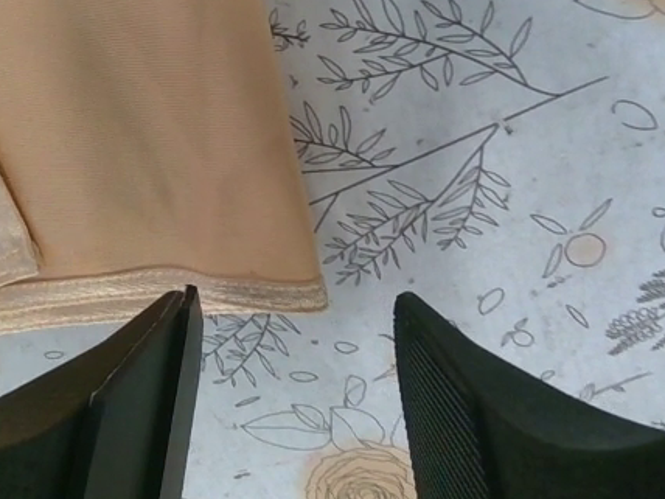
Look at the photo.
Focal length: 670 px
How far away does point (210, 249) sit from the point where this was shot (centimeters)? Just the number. 16.5
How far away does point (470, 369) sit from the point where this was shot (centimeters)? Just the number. 9.7
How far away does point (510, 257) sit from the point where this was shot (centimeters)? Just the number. 16.5
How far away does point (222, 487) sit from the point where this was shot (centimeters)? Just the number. 20.8
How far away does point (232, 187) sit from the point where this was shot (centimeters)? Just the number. 15.7
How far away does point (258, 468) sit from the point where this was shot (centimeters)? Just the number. 20.3
